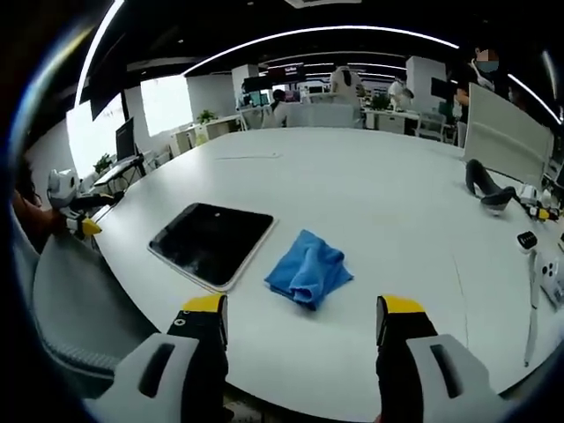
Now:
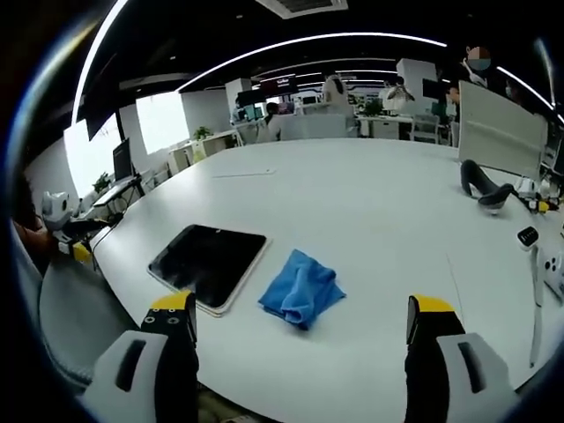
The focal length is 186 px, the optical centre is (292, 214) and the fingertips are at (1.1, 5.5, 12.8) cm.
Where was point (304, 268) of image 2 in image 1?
[313, 248]
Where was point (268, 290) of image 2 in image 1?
[275, 269]
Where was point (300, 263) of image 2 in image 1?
[309, 243]
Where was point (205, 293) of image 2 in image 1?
[208, 271]
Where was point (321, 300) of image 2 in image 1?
[329, 281]
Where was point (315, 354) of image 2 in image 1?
[321, 336]
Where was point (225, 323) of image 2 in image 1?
[228, 302]
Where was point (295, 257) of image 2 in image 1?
[303, 238]
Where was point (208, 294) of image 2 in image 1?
[211, 272]
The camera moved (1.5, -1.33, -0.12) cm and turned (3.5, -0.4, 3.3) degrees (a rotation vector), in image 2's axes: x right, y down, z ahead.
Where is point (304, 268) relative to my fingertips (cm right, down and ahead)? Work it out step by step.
Match in image 1: (313, 248)
Lens distortion: small
Without the rotation = (313, 248) rotated by (-3.5, 0.4, -3.3) degrees = (317, 259)
Disparity in x = 317 − 304 = 13 px
Pixels from centre = 317 − 292 = 25 px
Depth = (focal length × move right − pixels from centre × move ahead) ÷ disparity = (186 × 1.5 − 25 × (-0.12)) ÷ 13 = (279 − (-3)) ÷ 13 = 282 ÷ 13 = 21.7 cm
Right of the camera ≈ 1.4 cm
Down from the camera ≈ 6.5 cm
Offset = (right, down, depth) − fingertips = (1.4, 6.5, 21.7) − (1.1, 5.5, 12.8) = (0.3, 1.0, 8.9) cm
Between the fingers? no
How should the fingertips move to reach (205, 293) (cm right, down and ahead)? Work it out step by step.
Match in image 1: (208, 271)
Lens distortion: too large to triangulate
Estimated depth ≈ 22.7 cm
Right of the camera ≈ -12.4 cm
Down from the camera ≈ 11.3 cm
Offset = (right, down, depth) − fingertips = (-12.4, 11.3, 22.7) − (1.1, 5.5, 12.8) = (-13.5, 5.8, 9.9) cm
Between the fingers? no
